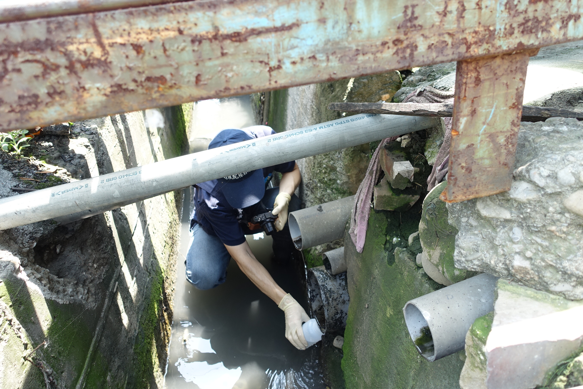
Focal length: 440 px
### How far into the scene is the white latex glove seen at (294, 321), counting from the camera?
1.331 metres

### What's the straight distance from the pink cloth rag seen at (376, 168) over to the white latex glove seen at (294, 321)?
0.556 metres

### Can you tell me whether the surface at (250, 190) or the pink cloth rag seen at (376, 168) is closer to the camera?
the pink cloth rag seen at (376, 168)

### Give the 3D distance separating the surface at (370, 14) and the dark blue cap seen at (241, 181).
0.905 metres

### How far is the surface at (250, 190) from the surface at (469, 255)?
0.787 metres

### What is the distance between the camera and the dark blue cap seen at (241, 181)?
1.348 metres

### Compared to the surface at (469, 255), how much farther from the lens is the surface at (13, 204)?
0.138 metres

